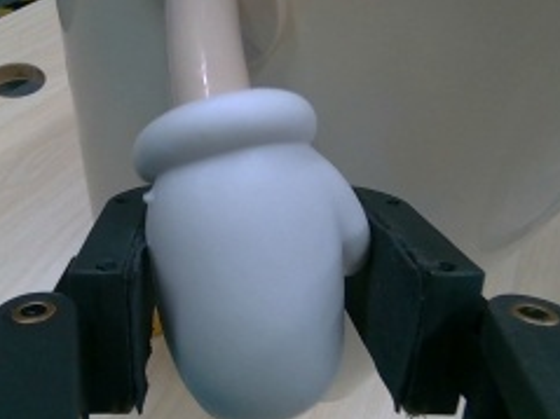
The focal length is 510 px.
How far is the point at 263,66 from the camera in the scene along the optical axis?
0.12 m

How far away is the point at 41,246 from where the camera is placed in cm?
30.0

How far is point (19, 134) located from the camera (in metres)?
0.36

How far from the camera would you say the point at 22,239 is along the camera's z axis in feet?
0.98

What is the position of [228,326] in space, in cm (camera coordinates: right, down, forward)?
(-0.8, 1.8, 7.7)

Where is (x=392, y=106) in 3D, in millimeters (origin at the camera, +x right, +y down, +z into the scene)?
(24, -23, 116)

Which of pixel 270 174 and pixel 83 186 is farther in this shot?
pixel 83 186

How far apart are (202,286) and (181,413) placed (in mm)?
205

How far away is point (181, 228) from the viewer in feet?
0.26

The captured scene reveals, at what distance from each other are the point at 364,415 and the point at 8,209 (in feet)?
0.82

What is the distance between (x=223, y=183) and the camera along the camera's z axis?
79 millimetres

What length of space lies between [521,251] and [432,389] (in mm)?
343

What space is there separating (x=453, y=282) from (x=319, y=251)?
20 mm

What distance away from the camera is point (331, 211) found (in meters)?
0.09

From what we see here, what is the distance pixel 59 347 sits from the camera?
6.0 centimetres

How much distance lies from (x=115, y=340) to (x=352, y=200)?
4.7 cm

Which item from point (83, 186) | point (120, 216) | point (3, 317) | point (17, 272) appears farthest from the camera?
point (83, 186)

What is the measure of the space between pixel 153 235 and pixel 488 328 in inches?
2.04

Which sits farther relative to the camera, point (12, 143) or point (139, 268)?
point (12, 143)

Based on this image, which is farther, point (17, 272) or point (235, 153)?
point (17, 272)

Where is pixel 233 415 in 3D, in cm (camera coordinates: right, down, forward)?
(-0.8, 3.3, 8.1)

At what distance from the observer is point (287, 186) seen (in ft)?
0.27

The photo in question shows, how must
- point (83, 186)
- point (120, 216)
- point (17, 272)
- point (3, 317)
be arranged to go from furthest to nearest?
point (83, 186)
point (17, 272)
point (120, 216)
point (3, 317)
